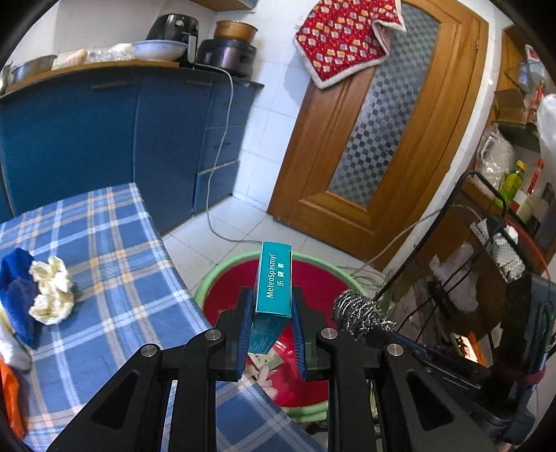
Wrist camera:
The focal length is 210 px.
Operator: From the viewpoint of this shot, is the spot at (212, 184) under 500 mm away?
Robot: Nope.
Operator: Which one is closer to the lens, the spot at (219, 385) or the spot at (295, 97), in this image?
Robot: The spot at (219, 385) sits closer.
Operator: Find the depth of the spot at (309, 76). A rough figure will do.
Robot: Approximately 905 mm.
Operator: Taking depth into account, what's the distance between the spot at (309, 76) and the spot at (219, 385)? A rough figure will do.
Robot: I get 1269 mm.
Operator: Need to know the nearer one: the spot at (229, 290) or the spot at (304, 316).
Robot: The spot at (304, 316) is nearer.
